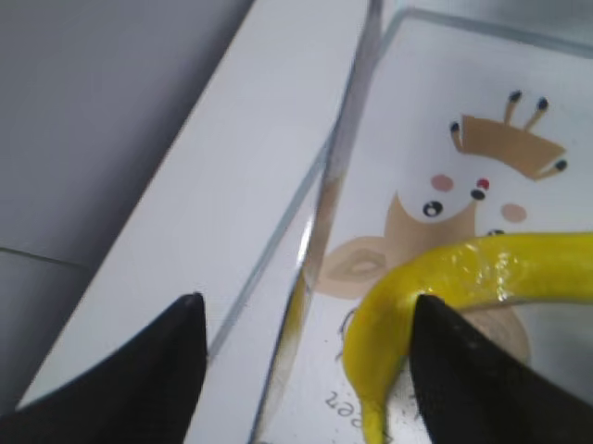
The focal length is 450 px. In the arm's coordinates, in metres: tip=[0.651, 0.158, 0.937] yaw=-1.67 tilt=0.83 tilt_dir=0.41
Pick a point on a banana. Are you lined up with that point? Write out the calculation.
Banana: pixel (444, 277)
Going straight down, the gripper lands at: (433, 355)
Offset right in the picture ≈ 0.013 m
Offset up in the picture ≈ 0.038 m
Picture right, in the arm's axes = (cos(yaw), sin(yaw)) = (cos(-1.67), sin(-1.67)) = (-0.099, -0.995)
Picture up, in the arm's axes = (-sin(yaw), cos(yaw)) = (0.995, -0.099)
Move = offset right · picture right + offset up · picture up = 0.013 · (-0.099, -0.995) + 0.038 · (0.995, -0.099) = (0.037, -0.017) m
Goal = tip + move = (0.651, 0.158) + (0.037, -0.017) = (0.688, 0.141) m
Distance to move = √(0.037² + (-0.017)²) = 0.041 m
Lined up (within 0.02 m)? 0.041 ≥ 0.02, so no
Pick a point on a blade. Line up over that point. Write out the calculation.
Blade: pixel (328, 213)
Going straight down, the gripper lands at: (433, 355)
Offset right in the picture ≈ -0.058 m
Offset up in the picture ≈ 0.088 m
Picture right, in the arm's axes = (cos(yaw), sin(yaw)) = (cos(-1.67), sin(-1.67)) = (-0.099, -0.995)
Picture up, in the arm's axes = (-sin(yaw), cos(yaw)) = (0.995, -0.099)
Move = offset right · picture right + offset up · picture up = -0.058 · (-0.099, -0.995) + 0.088 · (0.995, -0.099) = (0.093, 0.049) m
Goal = tip + move = (0.651, 0.158) + (0.093, 0.049) = (0.744, 0.207) m
Distance to move = √(0.093² + 0.049²) = 0.105 m
Lined up to begin with (within 0.02 m)? 0.105 ≥ 0.02, so no
